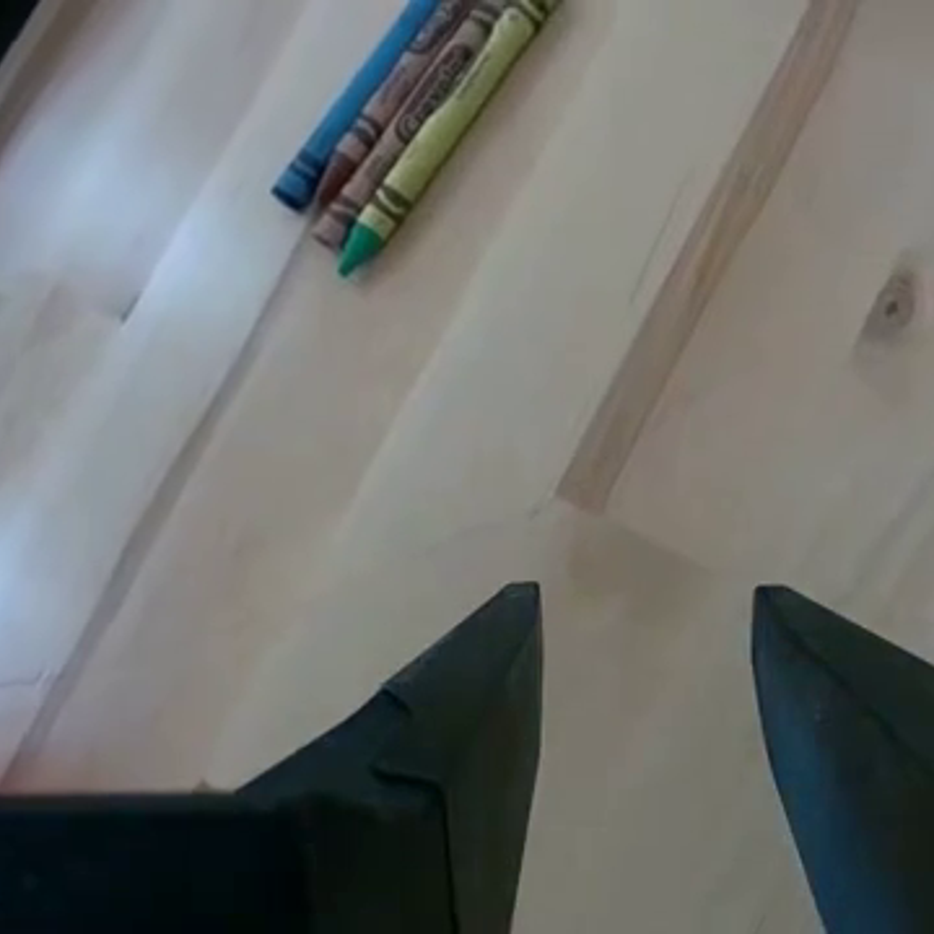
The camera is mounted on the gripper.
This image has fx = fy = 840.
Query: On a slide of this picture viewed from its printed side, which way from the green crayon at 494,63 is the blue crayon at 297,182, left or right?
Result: left
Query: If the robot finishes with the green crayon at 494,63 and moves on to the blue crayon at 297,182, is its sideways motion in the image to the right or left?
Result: left
